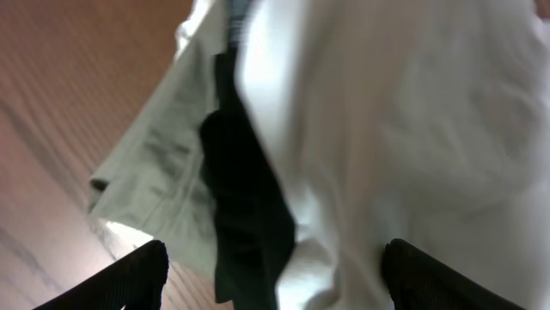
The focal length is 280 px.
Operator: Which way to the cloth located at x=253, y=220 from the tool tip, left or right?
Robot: Pretty sure it's left.
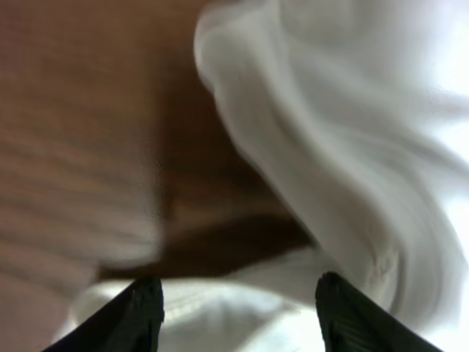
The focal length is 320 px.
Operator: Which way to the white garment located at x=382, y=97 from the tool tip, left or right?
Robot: Pretty sure it's right.
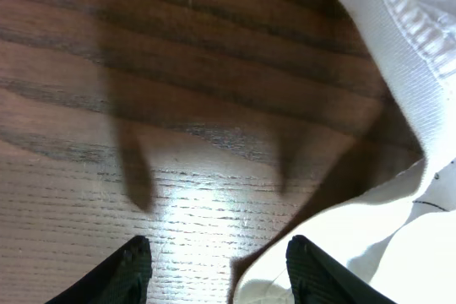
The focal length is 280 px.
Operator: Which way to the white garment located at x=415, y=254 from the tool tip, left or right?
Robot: Pretty sure it's right.
